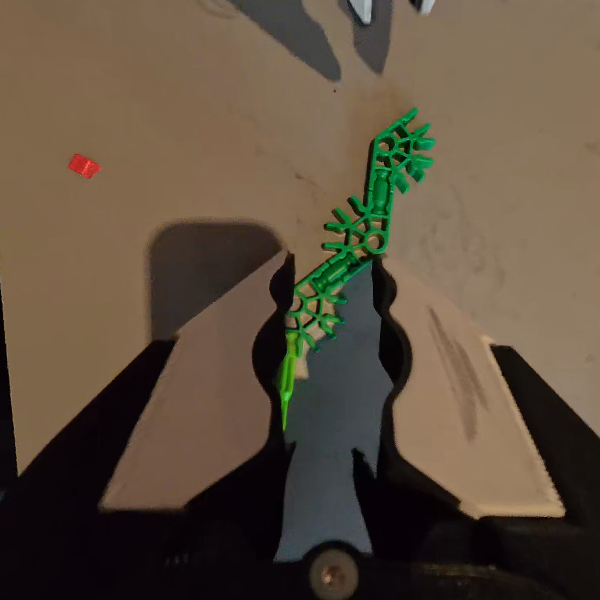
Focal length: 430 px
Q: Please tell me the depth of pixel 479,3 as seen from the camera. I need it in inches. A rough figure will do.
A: 7 inches
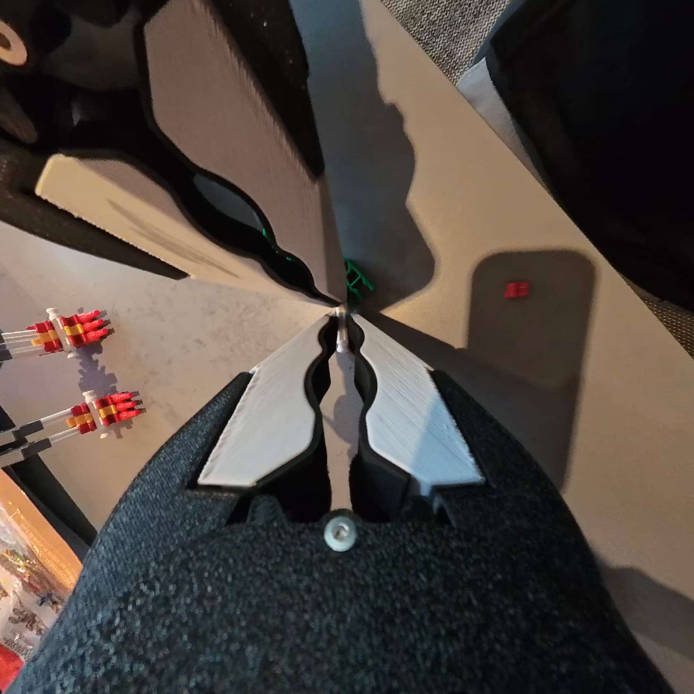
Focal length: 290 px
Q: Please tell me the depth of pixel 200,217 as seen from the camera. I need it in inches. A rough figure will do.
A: 4 inches
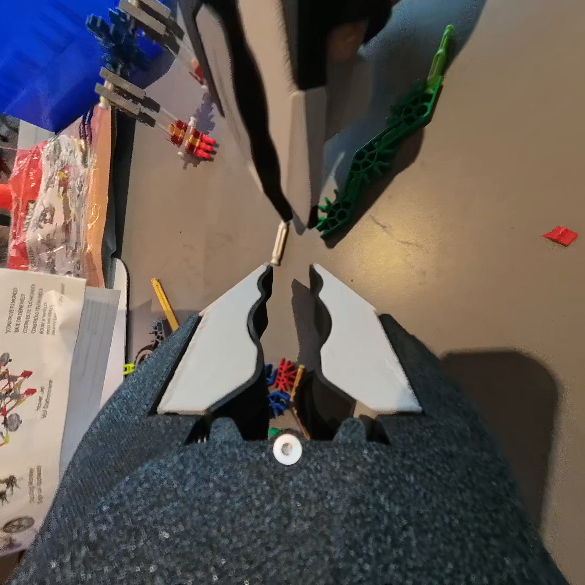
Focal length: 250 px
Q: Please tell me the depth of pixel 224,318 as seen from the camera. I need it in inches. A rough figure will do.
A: 4 inches
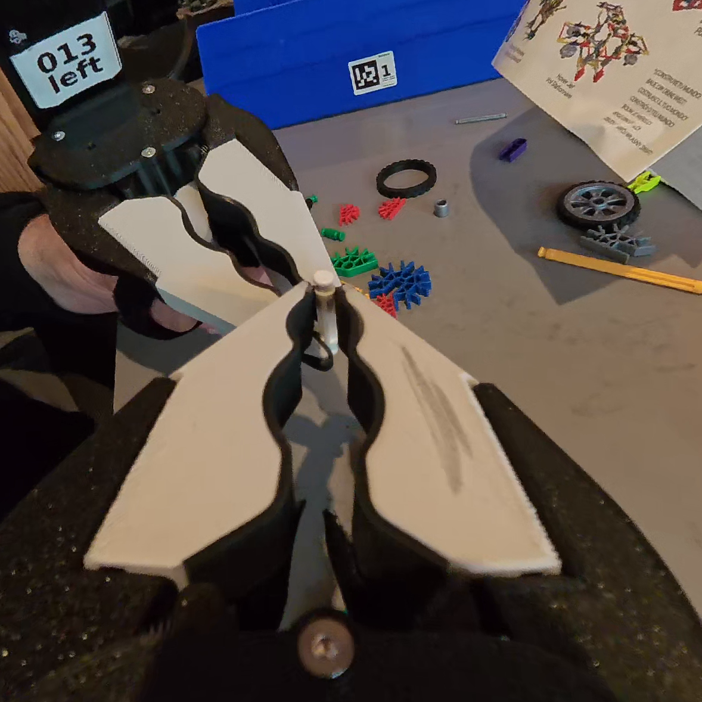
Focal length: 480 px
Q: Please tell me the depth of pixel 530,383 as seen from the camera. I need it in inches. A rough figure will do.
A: 9 inches
